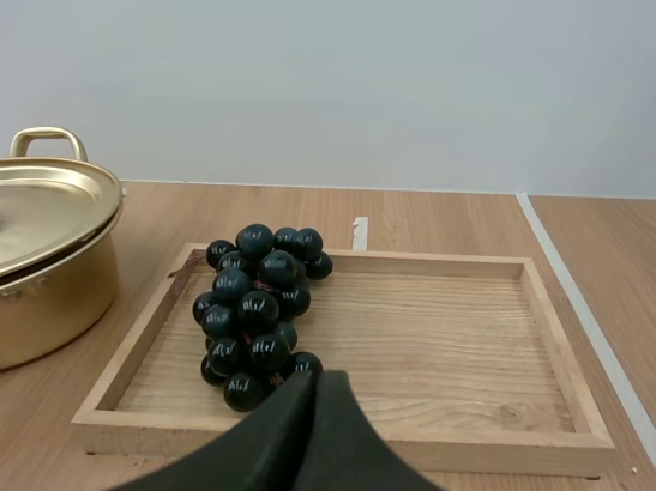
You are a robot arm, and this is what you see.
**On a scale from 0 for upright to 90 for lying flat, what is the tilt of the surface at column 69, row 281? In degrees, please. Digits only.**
17

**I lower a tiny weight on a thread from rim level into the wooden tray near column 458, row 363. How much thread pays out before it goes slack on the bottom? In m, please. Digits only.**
0.016

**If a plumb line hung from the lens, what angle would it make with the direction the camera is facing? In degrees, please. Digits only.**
57

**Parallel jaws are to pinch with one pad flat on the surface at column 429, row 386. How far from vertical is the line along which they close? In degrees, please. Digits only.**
1

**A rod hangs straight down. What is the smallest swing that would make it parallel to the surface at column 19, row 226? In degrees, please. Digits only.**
83

